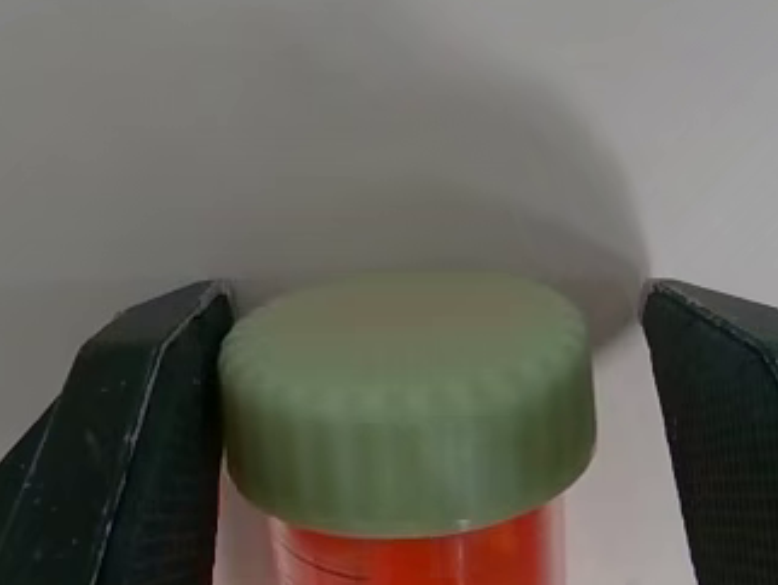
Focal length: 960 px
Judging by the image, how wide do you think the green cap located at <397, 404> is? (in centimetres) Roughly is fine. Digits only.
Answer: 3
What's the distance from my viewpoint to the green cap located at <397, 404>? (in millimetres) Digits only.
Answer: 81
